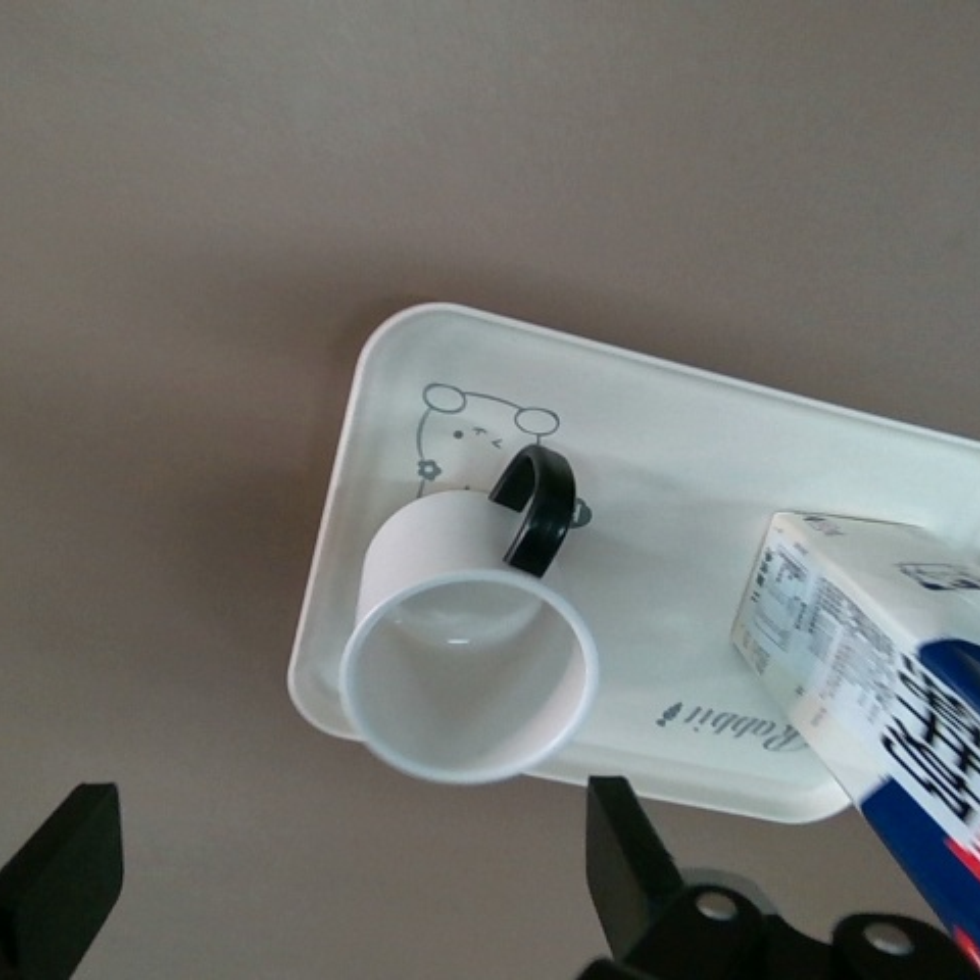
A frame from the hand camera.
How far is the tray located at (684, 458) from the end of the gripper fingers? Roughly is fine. Something like 0.24 m.
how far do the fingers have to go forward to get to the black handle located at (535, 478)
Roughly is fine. 0.14 m ahead.
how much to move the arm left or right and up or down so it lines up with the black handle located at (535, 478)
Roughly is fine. It needs 0.06 m to the right and 0.06 m up.
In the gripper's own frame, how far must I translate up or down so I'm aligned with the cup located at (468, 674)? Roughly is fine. The gripper's vertical error to the cup located at (468, 674), expressed in its own frame, is 0.04 m down.
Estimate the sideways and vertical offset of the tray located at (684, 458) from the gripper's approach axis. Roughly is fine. Aligning the claw with the tray located at (684, 458) in the tool frame takes 0.13 m to the right and 0.06 m up.
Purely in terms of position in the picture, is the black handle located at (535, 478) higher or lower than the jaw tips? In the picture, the black handle located at (535, 478) appears higher than the jaw tips.
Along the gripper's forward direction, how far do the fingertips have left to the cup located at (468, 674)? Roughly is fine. Something like 0.21 m.
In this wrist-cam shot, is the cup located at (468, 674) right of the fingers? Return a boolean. true
